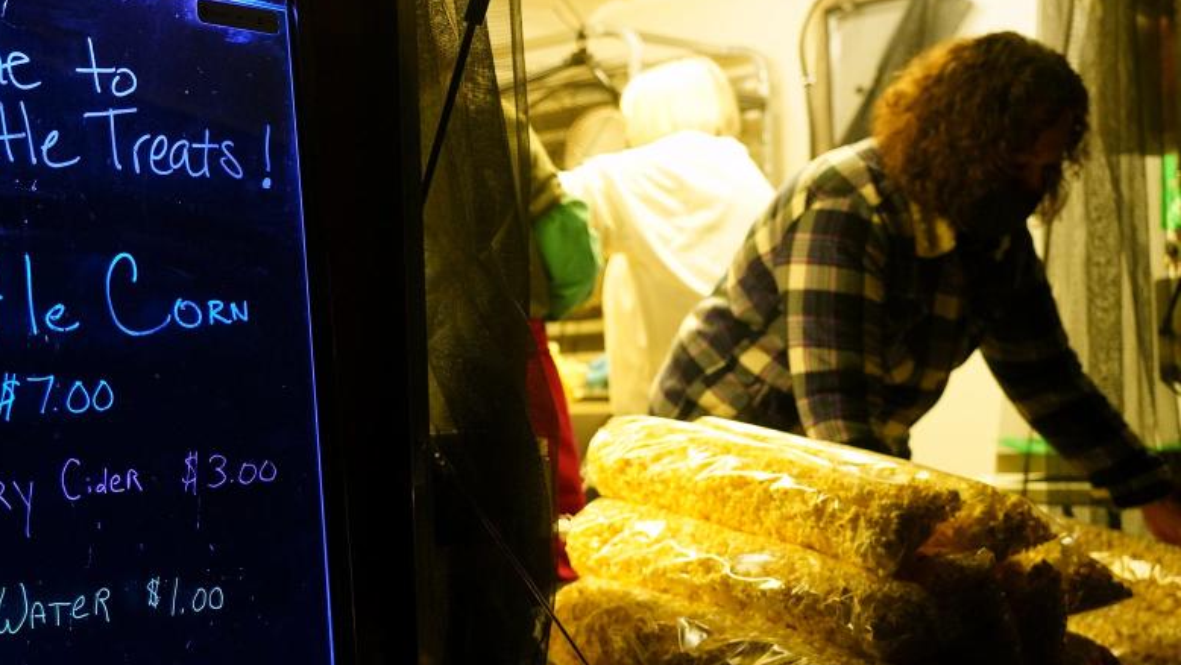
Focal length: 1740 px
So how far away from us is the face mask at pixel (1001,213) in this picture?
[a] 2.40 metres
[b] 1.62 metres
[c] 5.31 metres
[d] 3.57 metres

a

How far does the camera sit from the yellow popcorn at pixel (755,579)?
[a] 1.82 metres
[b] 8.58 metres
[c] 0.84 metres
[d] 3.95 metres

a

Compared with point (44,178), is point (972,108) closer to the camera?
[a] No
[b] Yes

a

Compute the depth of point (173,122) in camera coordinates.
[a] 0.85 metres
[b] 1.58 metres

b

